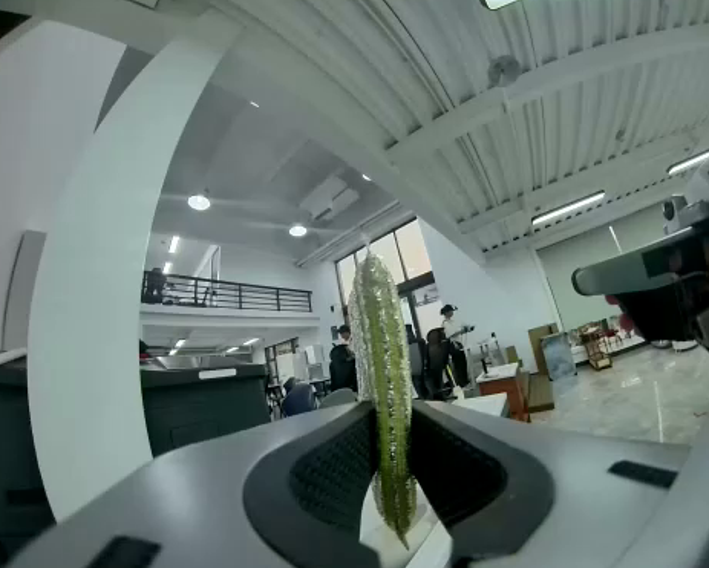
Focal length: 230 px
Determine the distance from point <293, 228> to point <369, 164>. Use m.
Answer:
about 5.207 metres
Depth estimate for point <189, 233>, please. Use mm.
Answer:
about 5664 millimetres
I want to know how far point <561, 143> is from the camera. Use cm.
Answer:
about 170.8 centimetres
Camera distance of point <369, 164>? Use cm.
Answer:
about 171.2 centimetres
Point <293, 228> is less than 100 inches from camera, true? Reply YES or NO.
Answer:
NO
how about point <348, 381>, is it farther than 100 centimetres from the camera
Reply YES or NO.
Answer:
YES
